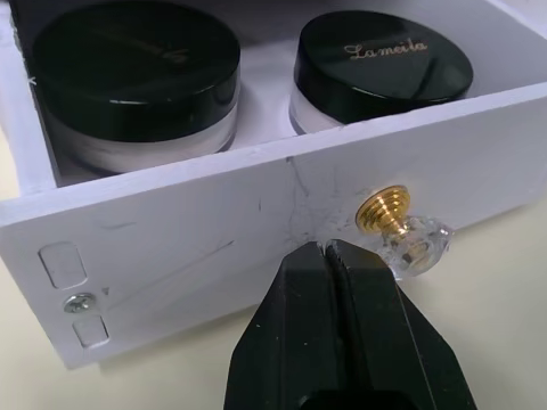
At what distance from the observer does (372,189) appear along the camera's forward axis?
9.9 cm

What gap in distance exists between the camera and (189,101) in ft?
0.38

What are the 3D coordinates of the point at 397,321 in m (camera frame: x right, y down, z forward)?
(0.018, 0.017, 0.065)

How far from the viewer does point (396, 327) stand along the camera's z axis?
2.53 inches

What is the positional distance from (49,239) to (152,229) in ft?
0.06

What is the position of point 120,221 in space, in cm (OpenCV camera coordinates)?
(-2.6, 0.3, 7.7)

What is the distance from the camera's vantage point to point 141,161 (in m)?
0.12

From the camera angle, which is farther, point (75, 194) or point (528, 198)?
point (528, 198)

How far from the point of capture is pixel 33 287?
78 mm

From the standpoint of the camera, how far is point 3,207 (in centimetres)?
7.1

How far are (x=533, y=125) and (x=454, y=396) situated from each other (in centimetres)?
8.2

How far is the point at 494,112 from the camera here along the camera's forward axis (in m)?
0.10

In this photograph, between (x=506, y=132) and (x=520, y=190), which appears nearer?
(x=506, y=132)

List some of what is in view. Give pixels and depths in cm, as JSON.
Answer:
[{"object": "compacts", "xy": [135, 62], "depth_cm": 11.6}, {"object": "drawer", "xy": [261, 235], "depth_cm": 9.4}]

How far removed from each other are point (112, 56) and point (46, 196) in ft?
0.19

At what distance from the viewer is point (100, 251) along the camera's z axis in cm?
8.0

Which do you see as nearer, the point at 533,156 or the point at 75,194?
the point at 75,194
